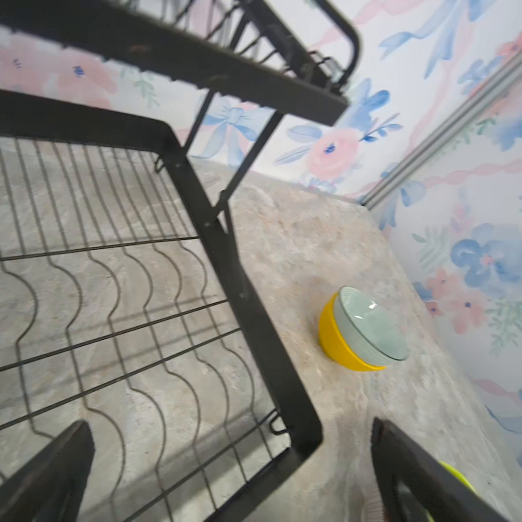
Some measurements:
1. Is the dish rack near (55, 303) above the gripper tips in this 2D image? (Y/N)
Y
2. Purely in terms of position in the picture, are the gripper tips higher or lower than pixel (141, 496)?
higher
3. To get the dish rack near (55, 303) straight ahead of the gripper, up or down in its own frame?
down
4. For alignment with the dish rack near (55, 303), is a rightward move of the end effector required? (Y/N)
N
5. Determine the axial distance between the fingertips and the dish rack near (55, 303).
around 16.0 cm
